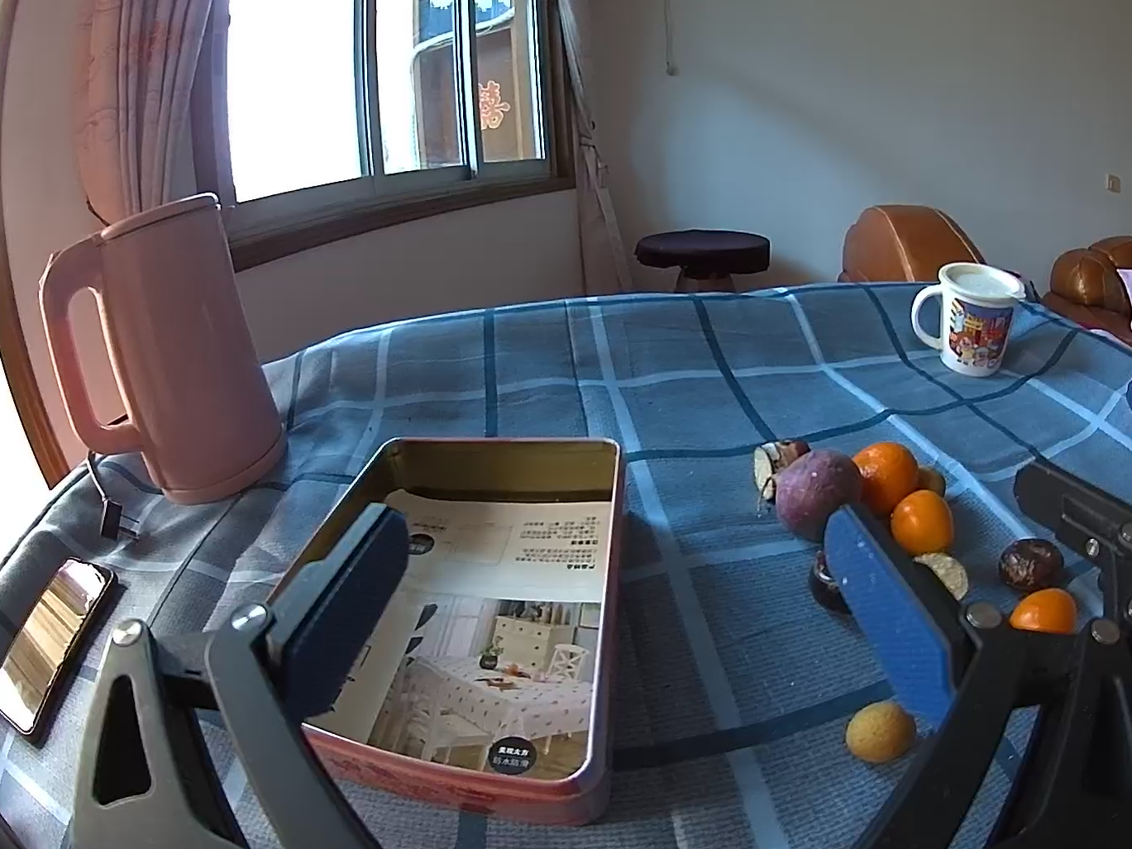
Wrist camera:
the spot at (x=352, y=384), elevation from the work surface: 2 centimetres
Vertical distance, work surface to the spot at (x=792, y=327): 3 centimetres
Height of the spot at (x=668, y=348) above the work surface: 2 centimetres
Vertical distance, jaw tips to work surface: 11 centimetres
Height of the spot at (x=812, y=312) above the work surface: 4 centimetres
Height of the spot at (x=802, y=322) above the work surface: 3 centimetres
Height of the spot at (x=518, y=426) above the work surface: 0 centimetres
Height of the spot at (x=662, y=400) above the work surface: 0 centimetres
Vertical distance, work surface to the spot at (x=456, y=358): 3 centimetres
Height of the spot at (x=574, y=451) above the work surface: 4 centimetres
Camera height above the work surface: 19 centimetres
